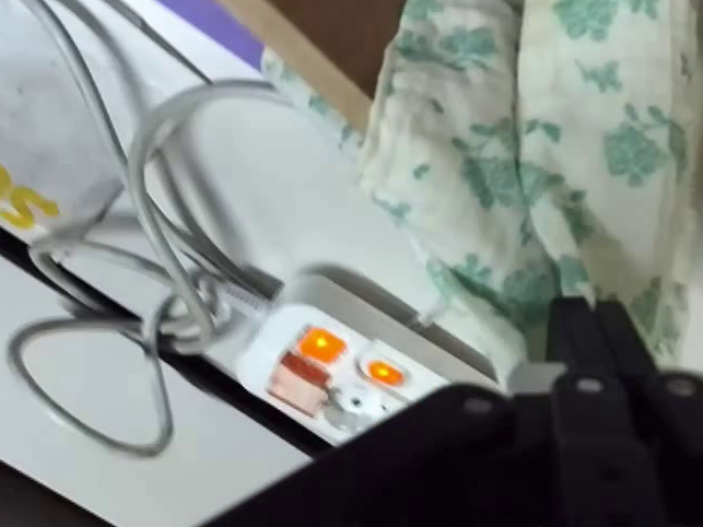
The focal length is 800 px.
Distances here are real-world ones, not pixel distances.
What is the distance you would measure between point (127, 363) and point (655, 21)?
0.45 m

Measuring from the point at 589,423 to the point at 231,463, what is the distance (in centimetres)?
49.3

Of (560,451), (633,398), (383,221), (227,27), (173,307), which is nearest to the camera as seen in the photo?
(560,451)

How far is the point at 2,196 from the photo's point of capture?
49.1 centimetres

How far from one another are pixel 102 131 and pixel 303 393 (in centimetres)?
18.6

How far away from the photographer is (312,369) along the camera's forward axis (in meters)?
0.48

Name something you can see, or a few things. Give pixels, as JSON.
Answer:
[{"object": "patterned cloth", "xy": [601, 97]}]

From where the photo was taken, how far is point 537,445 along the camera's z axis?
11.9 cm

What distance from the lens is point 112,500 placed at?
0.61m

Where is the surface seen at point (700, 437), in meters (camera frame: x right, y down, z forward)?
(0.048, 0.024, 0.106)

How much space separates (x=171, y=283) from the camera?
0.50 m

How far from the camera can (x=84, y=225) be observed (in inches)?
19.46

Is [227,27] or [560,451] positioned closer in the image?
[560,451]

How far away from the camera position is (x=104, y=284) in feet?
1.69

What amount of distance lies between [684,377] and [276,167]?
0.36m

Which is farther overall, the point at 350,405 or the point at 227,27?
the point at 350,405

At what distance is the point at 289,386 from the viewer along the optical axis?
1.583ft

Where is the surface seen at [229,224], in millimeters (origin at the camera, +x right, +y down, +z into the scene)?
(-71, -23, 487)
